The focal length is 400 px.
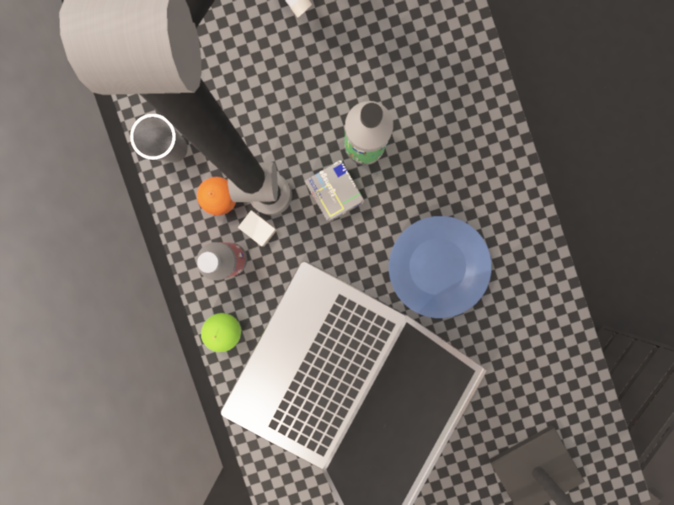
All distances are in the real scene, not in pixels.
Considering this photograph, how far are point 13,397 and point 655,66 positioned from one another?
6.558 ft

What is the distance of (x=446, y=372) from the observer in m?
0.567

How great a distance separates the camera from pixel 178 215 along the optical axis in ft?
2.308

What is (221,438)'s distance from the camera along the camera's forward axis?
4.628 feet

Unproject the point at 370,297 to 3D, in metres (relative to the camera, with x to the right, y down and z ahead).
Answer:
(0.057, 0.078, 0.690)

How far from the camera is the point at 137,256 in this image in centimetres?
131.8

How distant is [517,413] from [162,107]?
72.1 cm

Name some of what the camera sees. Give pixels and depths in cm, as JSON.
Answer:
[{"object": "bottle", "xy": [367, 132], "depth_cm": 55.8}, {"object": "laptop", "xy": [353, 390], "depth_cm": 69.3}, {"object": "cup", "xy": [157, 139], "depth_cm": 68.4}, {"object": "box", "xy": [334, 191], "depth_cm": 66.0}]

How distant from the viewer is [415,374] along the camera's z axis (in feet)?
2.011

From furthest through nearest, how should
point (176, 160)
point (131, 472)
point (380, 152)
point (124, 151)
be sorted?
point (124, 151) → point (131, 472) → point (176, 160) → point (380, 152)

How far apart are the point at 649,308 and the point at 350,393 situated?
126.2 cm

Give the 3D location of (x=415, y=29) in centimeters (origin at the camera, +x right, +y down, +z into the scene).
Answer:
(13.6, -38.6, 69.2)

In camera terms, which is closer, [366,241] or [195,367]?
[366,241]

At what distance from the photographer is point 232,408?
0.697m

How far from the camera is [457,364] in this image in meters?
0.558

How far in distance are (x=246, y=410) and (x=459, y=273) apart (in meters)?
0.440

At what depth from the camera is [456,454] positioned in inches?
27.80

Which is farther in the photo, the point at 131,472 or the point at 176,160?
the point at 131,472
